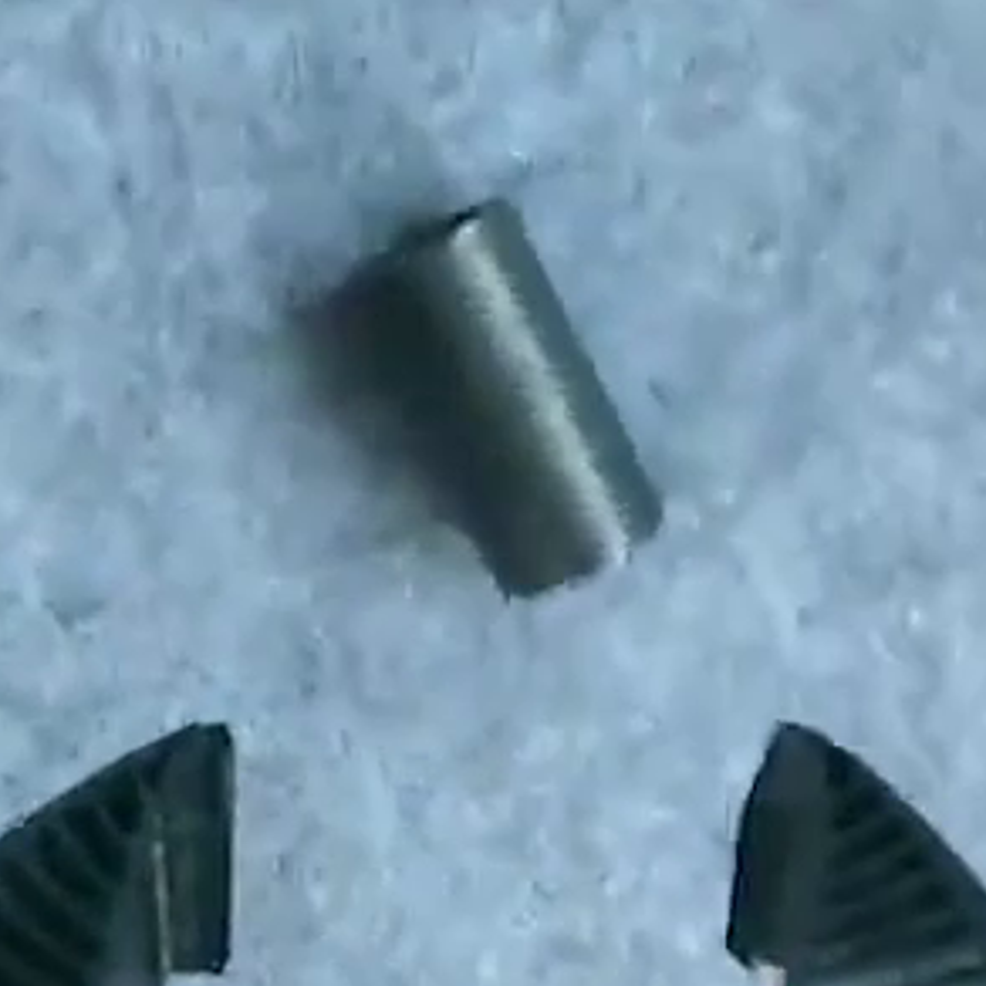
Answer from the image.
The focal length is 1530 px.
Operator: What's the end-to-end length of the dark sleeve at 511,400? Report lengths in centimeters. Format: JSON
Robot: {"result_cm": 3.7}
